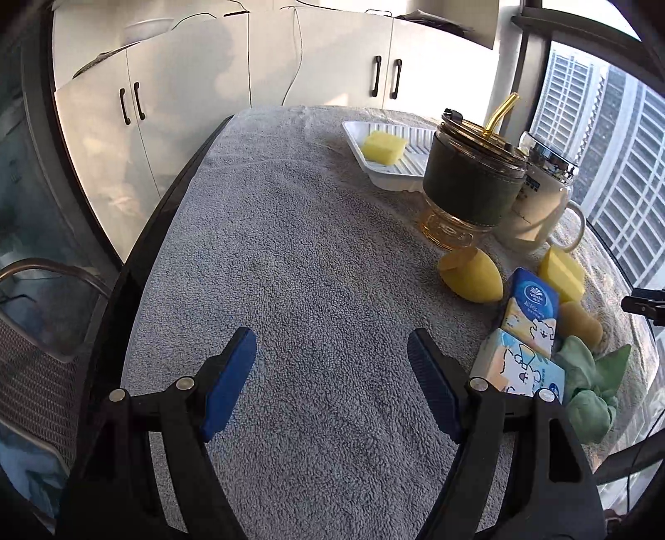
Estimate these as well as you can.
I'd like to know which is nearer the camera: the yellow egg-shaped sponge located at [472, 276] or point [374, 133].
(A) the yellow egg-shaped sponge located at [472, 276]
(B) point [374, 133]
A
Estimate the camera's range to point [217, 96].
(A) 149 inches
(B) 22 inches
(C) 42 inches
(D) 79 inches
B
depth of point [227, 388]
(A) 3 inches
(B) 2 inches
A
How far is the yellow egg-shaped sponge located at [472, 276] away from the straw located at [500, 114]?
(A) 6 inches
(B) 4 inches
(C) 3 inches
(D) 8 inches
A
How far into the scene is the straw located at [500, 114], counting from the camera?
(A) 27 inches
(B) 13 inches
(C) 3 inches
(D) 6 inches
D
